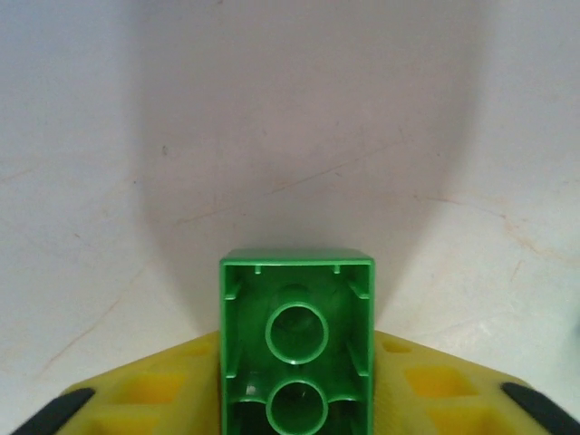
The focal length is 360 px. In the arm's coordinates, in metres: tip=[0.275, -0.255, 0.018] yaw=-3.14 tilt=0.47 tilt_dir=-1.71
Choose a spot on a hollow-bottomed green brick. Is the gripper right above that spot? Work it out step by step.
Hollow-bottomed green brick: pixel (296, 344)
Going straight down, the gripper lands at: (296, 349)
Error right in the picture ≈ -0.001 m
Error up in the picture ≈ 0.006 m
Picture right, in the arm's axes = (cos(yaw), sin(yaw)) = (cos(-3.14), sin(-3.14)) = (-1.000, -0.002)
Picture up, in the arm's axes = (-sin(yaw), cos(yaw)) = (0.002, -1.000)
Move = error right × picture right + error up × picture up = -0.001 × (-1.000, -0.002) + 0.006 × (0.002, -1.000) = (0.001, -0.006) m
New position = tip + move = (0.275, -0.255) + (0.001, -0.006) = (0.276, -0.261) m
Length of the move = √(0.001² + (-0.006)²) = 0.006 m
Lined up (within 0.02 m)? 0.006 < 0.02, so yes
